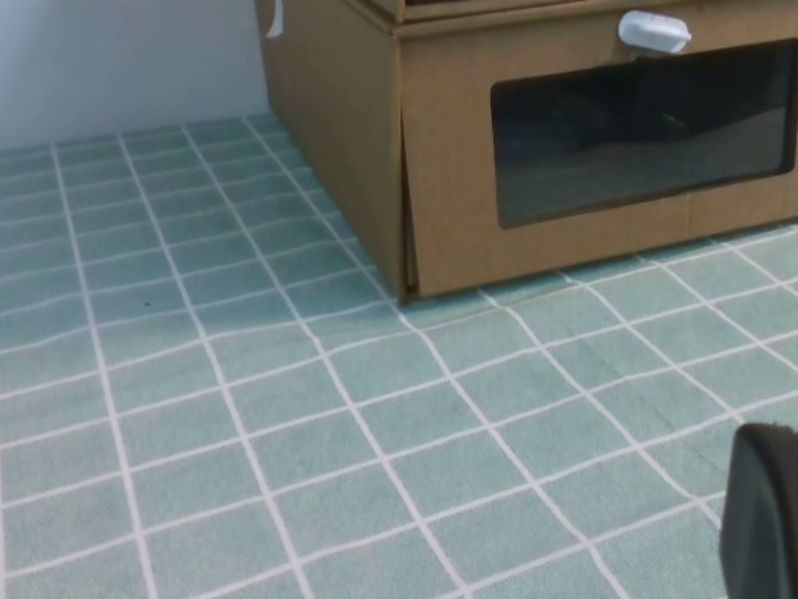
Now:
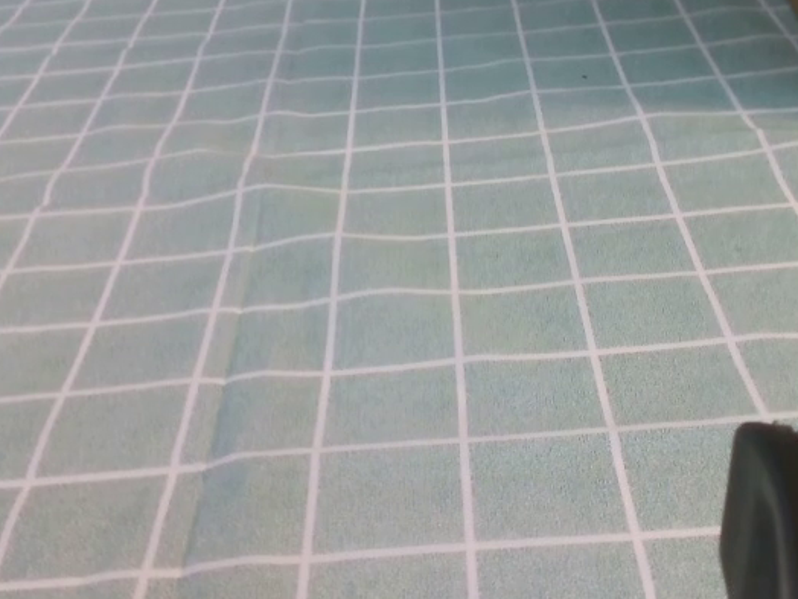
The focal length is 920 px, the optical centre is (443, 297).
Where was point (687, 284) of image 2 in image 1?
[254, 511]
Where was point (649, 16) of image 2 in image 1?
[211, 234]
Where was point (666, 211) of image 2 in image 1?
[232, 435]
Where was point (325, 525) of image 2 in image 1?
out of view
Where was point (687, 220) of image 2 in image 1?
[253, 441]
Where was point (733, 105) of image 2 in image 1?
[293, 315]
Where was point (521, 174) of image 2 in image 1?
[79, 421]
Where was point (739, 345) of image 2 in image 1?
[304, 567]
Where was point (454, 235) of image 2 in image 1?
[1, 507]
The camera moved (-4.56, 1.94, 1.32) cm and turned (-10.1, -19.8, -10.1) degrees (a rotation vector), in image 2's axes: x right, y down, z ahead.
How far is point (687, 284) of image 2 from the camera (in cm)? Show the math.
Same point in image 1: (254, 511)
Lens distortion: small
Without the rotation = (254, 511) rotated by (10.1, 19.8, 10.1) degrees = (556, 335)
Shift in x = 556 - 687 = -131 px
Pixels from centre = 556 - 443 = 113 px
Depth = (focal length × move right - pixels from centre × move ahead) / shift = (920 × (-4.56) - 113 × 1.32) / (-131) = (-4195.2 - 149.16) / (-131) = -4344.36 / (-131) = 33.2 cm
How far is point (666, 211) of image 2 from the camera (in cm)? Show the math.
Same point in image 1: (232, 435)
Lens distortion: small
Without the rotation = (232, 435) rotated by (10.1, 19.8, 10.1) degrees = (548, 260)
Shift in x = 548 - 666 = -118 px
Pixels from centre = 548 - 443 = 105 px
Depth = (focal length × move right - pixels from centre × move ahead) / shift = (920 × (-4.56) - 105 × 1.32) / (-118) = (-4195.2 - 138.6) / (-118) = -4333.8 / (-118) = 36.7 cm
